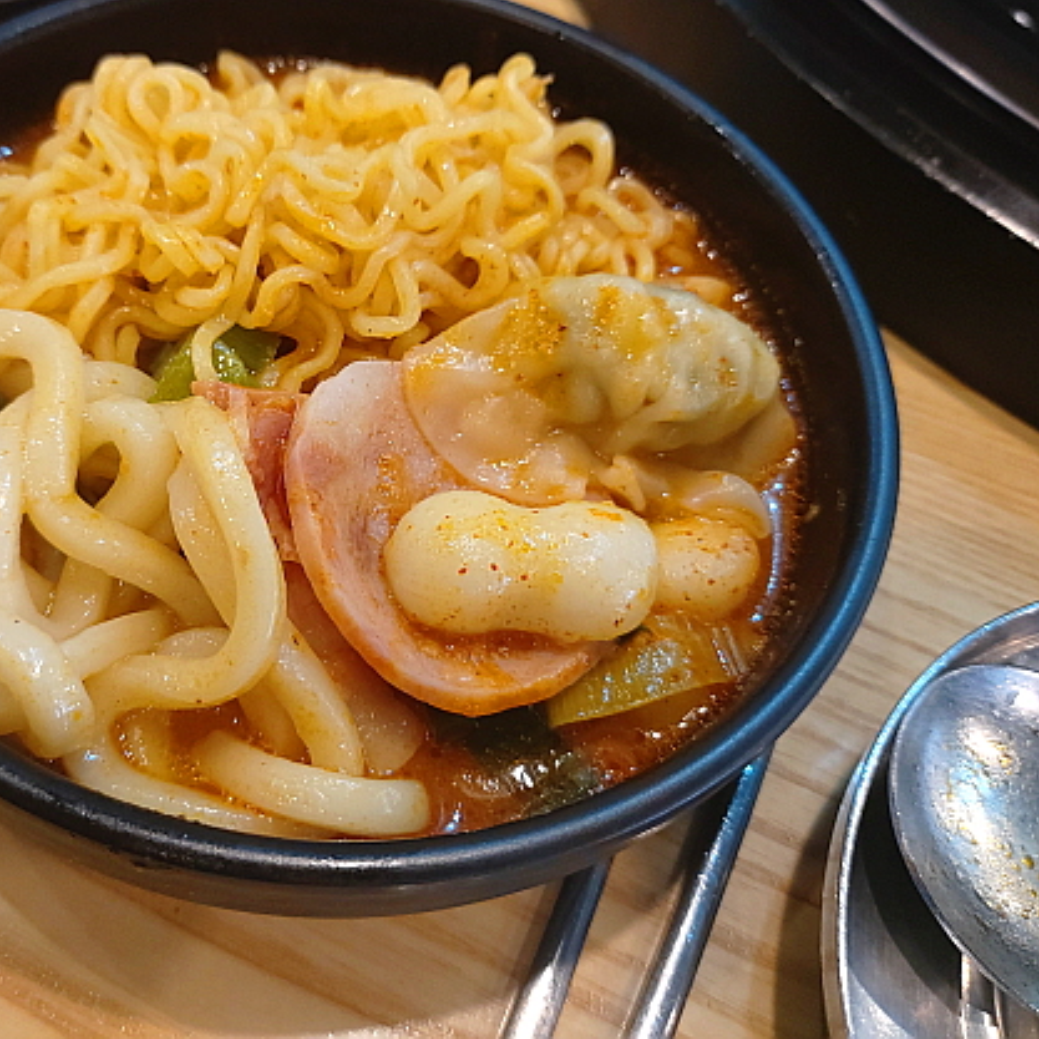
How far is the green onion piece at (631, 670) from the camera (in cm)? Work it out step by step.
Edge pixels: (546, 708), (737, 653)
Actual size ≈ 2.7 cm
Size in pixels = √((737 − 546)² + (708 − 653)²) = 199 px
Focal length ≈ 1150 px
Distance = focal length × actual size ÷ size in pixels = 1150 × 2.7 ÷ 199 = 15.6 cm
